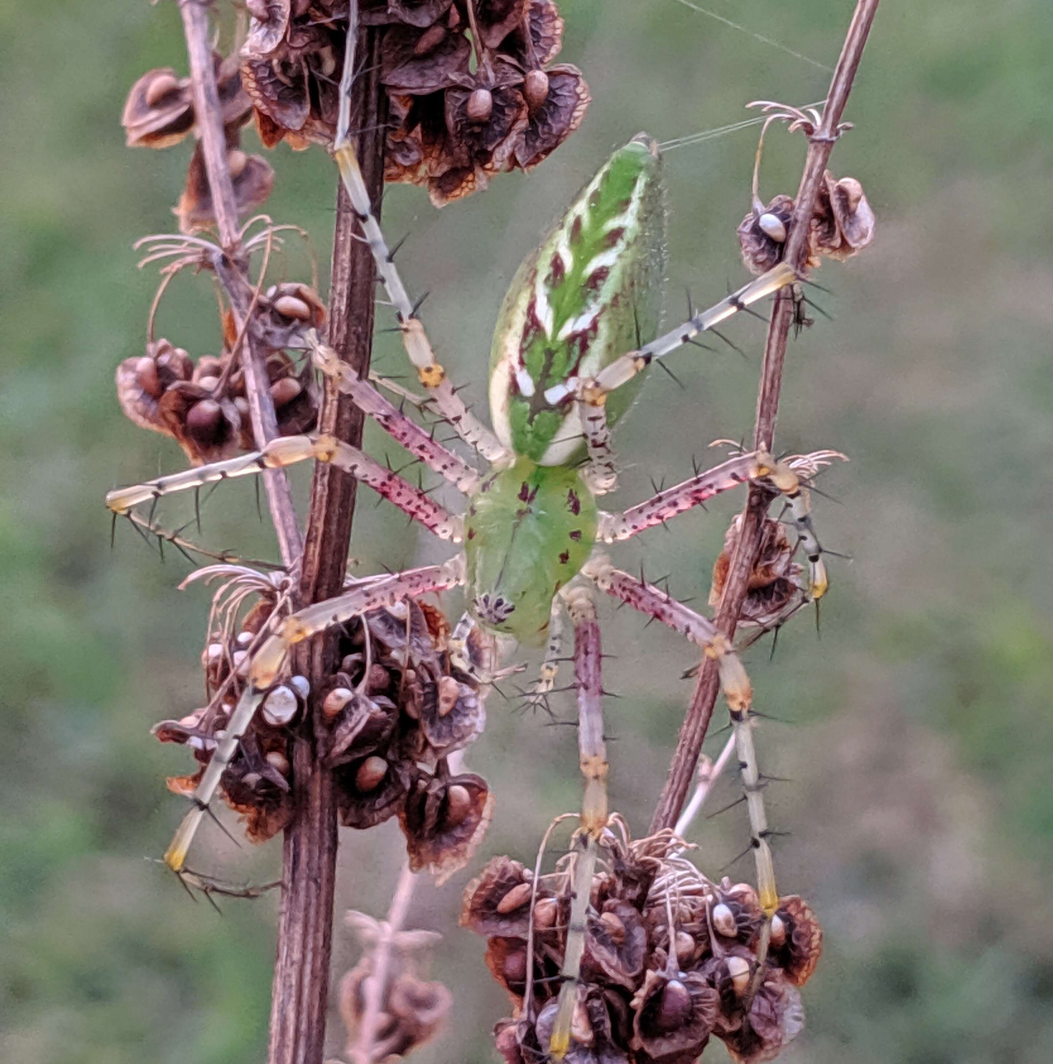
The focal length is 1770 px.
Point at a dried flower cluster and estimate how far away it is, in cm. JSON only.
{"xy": [358, 714], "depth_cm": 6.2}
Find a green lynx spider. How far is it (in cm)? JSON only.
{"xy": [527, 472], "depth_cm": 7.5}
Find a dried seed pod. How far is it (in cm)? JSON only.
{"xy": [763, 576], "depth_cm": 6.8}
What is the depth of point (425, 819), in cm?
6.5
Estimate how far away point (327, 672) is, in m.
0.06
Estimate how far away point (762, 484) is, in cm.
6.8
